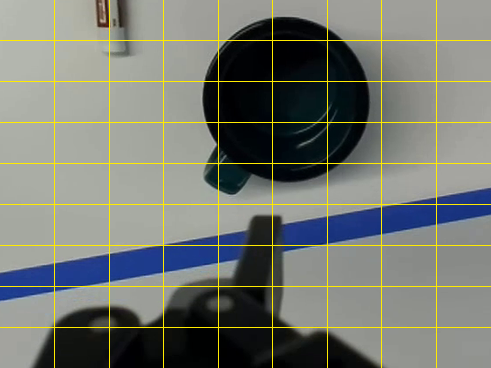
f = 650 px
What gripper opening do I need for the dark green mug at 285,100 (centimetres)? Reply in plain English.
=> About 10cm, judging by the image.
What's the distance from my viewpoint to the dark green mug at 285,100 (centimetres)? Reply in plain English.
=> Maybe 48cm.
